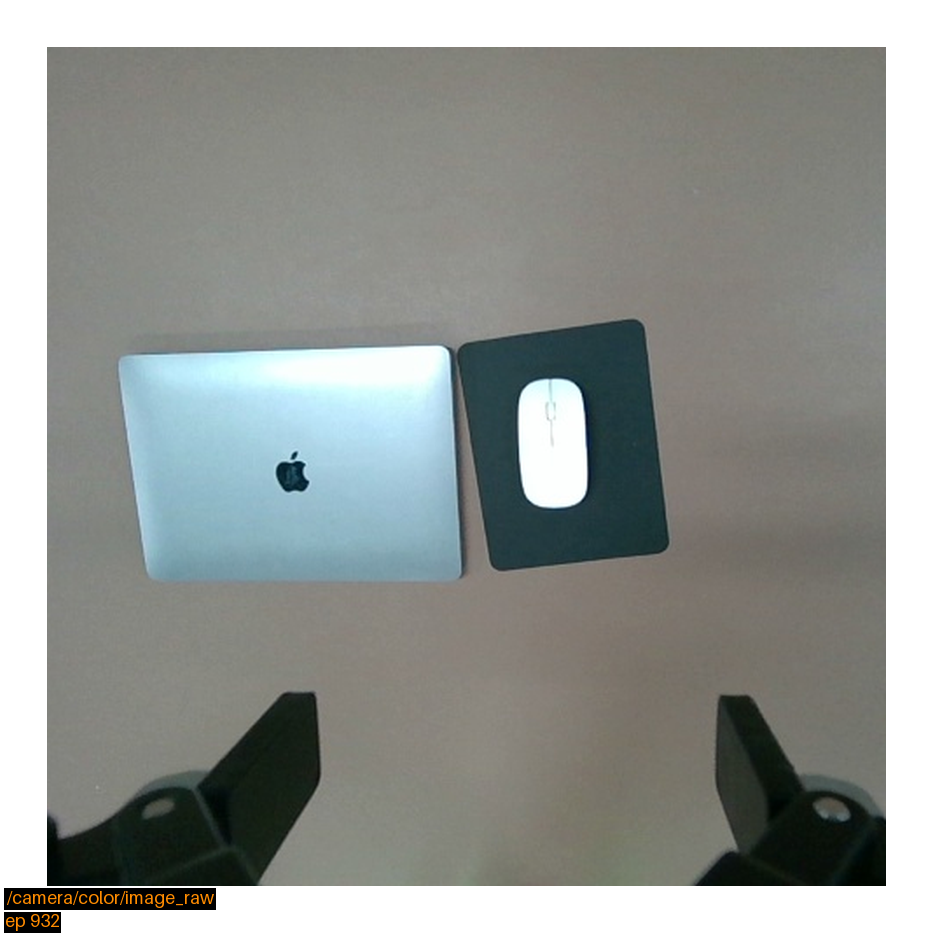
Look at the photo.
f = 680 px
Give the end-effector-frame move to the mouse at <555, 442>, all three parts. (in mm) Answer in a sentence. I'd say 6 millimeters right, 52 millimeters up and 421 millimeters forward.
